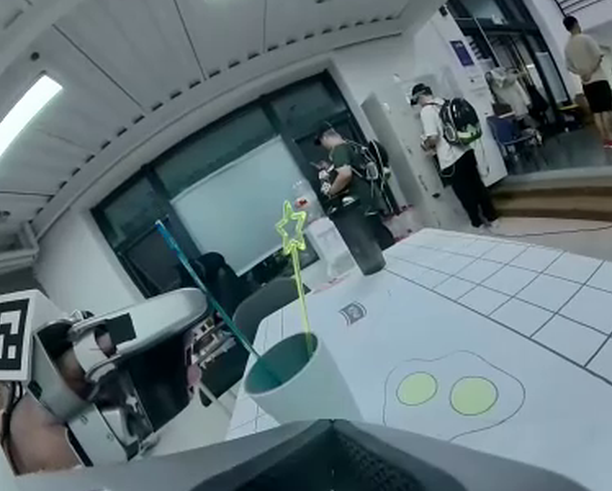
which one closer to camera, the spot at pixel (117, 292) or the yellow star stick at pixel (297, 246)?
yellow star stick at pixel (297, 246)
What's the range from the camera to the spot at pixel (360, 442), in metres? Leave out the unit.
0.070
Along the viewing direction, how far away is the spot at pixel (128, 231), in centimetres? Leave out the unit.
306.4
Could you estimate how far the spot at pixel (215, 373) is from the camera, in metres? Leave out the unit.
1.356
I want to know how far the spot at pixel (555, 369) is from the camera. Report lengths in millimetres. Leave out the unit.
138
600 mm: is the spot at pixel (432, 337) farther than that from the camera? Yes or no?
no
